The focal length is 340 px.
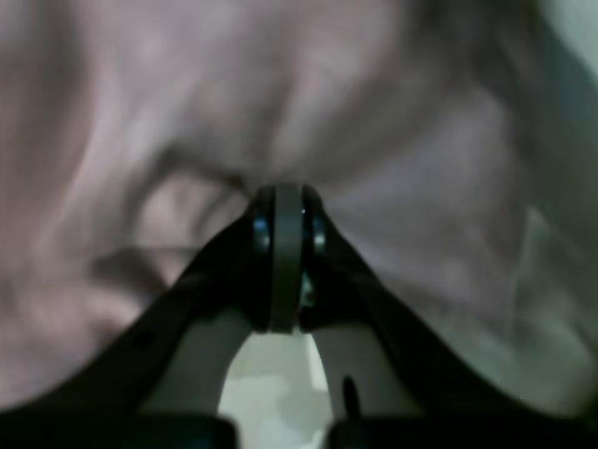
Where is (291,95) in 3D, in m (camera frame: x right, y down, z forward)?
(-0.004, -0.057, 0.152)

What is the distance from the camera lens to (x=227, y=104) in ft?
0.489

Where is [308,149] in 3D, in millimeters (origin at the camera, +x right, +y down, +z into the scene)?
(4, -34, 155)

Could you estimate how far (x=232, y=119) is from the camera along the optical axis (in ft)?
0.492

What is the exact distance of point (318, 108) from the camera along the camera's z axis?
6.05 inches

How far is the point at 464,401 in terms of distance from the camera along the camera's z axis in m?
0.052

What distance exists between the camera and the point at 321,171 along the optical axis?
156mm

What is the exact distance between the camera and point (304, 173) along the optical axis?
0.155 meters

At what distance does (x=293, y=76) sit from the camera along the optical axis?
15.1 centimetres

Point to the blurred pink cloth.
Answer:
[412, 188]

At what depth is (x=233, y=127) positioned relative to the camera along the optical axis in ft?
0.494
